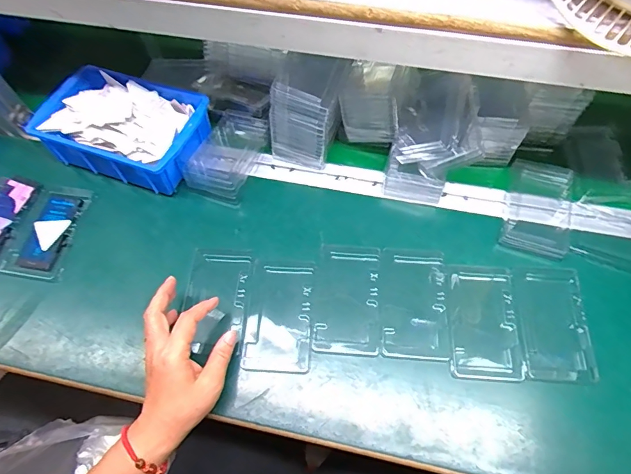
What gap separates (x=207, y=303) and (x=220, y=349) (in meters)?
0.05

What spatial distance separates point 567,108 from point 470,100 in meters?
0.14

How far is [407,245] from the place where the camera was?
510 mm

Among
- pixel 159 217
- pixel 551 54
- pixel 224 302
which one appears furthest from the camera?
pixel 159 217

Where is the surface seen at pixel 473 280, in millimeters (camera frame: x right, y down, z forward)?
(182, 51, 481)

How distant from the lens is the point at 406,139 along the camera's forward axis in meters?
0.52

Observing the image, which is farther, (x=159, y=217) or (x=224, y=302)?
(x=159, y=217)

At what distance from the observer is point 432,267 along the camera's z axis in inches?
19.24

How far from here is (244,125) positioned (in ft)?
1.94

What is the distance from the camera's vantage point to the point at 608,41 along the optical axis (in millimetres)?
340

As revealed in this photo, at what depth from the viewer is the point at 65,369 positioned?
0.46m

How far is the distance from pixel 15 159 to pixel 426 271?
22.91 inches

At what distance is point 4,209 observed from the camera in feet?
1.75

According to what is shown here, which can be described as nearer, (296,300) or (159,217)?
(296,300)

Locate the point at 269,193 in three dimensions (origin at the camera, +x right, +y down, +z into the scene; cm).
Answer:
(-6.1, -5.8, 55.2)

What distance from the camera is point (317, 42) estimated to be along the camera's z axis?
0.42m

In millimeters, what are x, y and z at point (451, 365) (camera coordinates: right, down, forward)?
(146, 138, 448)

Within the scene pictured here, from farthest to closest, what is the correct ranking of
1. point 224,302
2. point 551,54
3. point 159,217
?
point 159,217 → point 224,302 → point 551,54

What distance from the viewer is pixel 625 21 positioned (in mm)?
347

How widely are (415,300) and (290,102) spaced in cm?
28.0

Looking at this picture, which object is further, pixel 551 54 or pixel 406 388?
pixel 406 388

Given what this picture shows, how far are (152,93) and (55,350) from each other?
0.34 meters

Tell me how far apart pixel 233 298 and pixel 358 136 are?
0.888 feet
